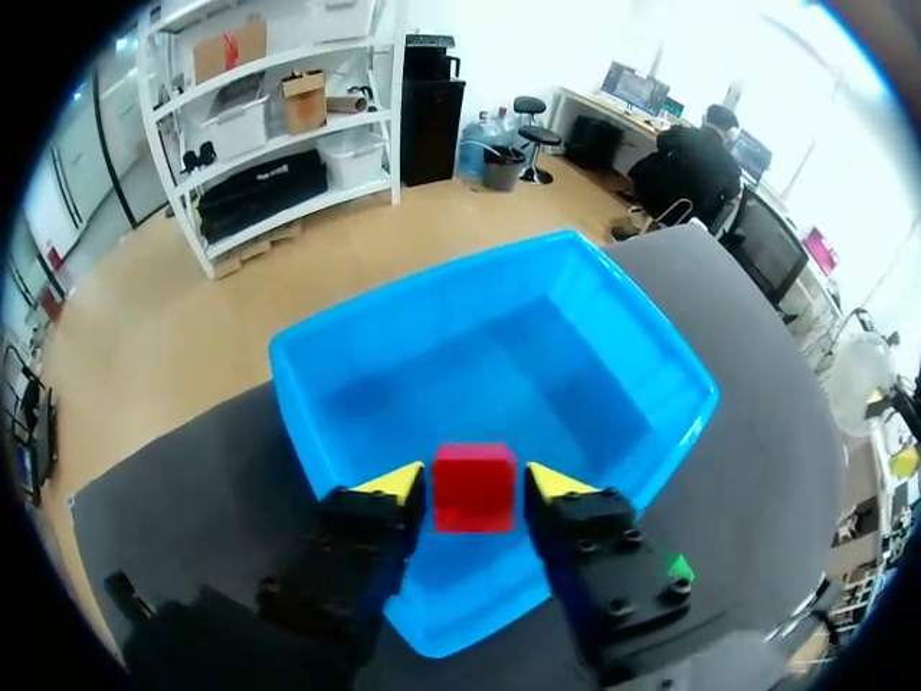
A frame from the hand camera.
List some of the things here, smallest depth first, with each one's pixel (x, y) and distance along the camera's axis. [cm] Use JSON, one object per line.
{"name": "green block", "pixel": [679, 566], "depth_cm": 13.0}
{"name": "blue plastic bin", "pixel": [544, 349], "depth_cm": 23.4}
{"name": "black bag", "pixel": [255, 193], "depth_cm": 100.1}
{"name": "white plastic storage box", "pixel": [353, 159], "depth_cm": 116.0}
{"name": "white metal shelf", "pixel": [334, 196], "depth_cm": 125.6}
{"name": "black stool", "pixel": [525, 107], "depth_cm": 152.1}
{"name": "black trash can", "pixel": [504, 164], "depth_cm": 154.5}
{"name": "black bag", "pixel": [592, 143], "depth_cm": 192.2}

